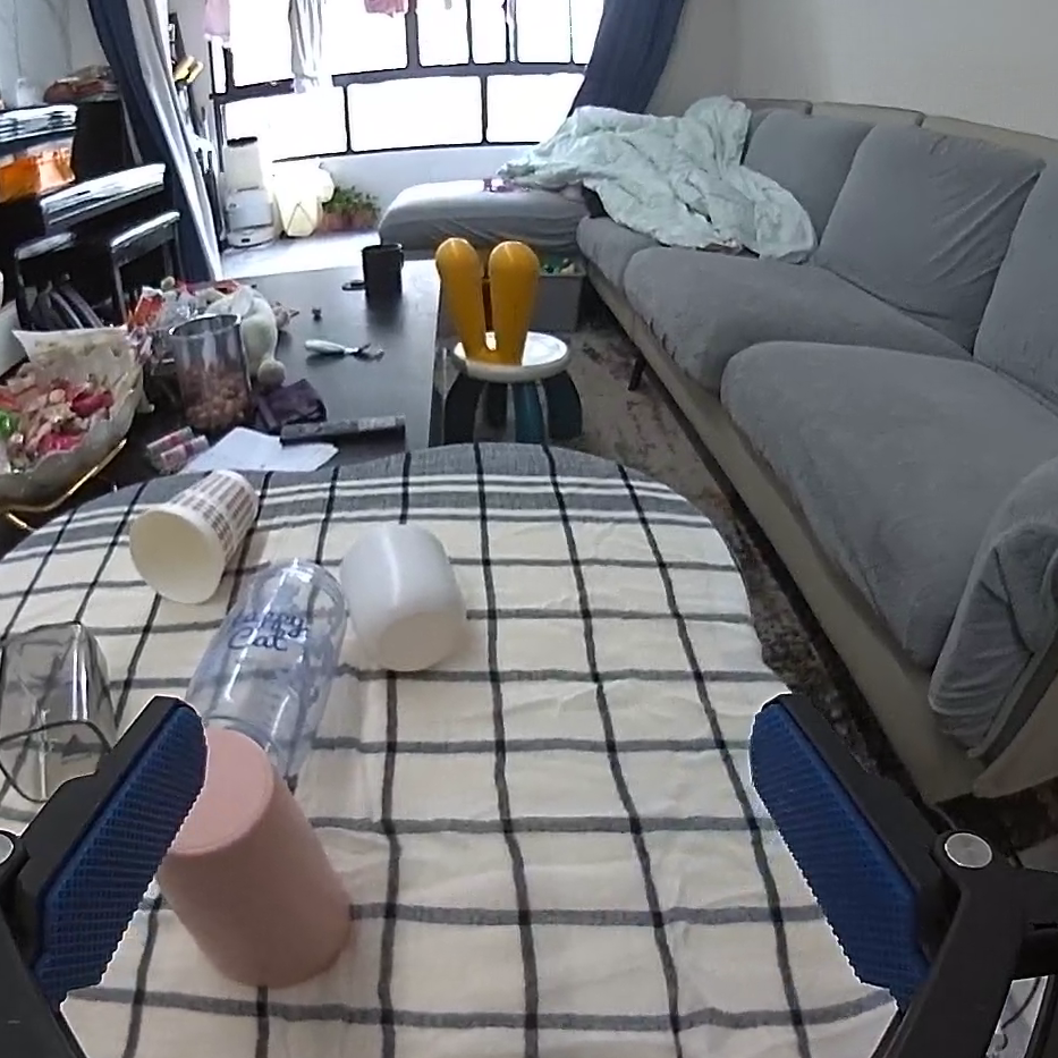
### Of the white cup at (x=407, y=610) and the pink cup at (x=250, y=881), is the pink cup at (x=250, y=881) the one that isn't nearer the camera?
no

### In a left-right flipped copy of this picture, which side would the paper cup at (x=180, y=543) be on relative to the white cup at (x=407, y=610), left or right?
right

